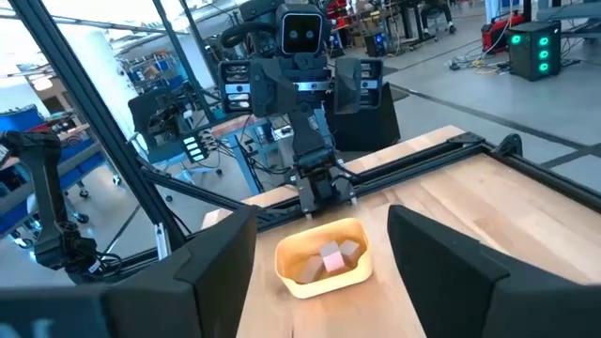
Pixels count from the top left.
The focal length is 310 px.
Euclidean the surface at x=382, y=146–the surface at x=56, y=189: 231 centimetres
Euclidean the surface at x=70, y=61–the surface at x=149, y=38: 423 centimetres
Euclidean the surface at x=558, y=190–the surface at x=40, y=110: 485 centimetres
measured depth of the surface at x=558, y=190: 50 centimetres
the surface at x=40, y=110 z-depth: 368 centimetres
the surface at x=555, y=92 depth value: 263 centimetres
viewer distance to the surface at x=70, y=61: 53 centimetres
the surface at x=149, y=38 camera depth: 410 centimetres
